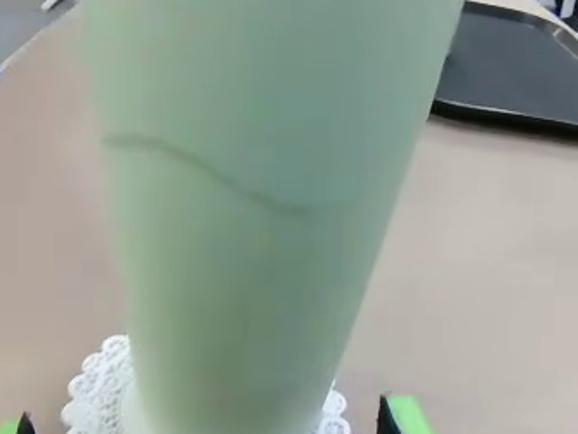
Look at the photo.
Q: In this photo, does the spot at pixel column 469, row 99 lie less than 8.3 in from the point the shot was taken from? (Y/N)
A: N
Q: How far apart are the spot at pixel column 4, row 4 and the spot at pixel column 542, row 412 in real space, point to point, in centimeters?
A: 339.1 cm
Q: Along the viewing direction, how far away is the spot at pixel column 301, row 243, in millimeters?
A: 133 mm
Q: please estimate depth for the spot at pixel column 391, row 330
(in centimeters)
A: 24.6 cm
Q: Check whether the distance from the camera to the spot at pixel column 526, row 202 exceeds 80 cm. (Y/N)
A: N
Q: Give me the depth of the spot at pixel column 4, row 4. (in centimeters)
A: 296.4 cm
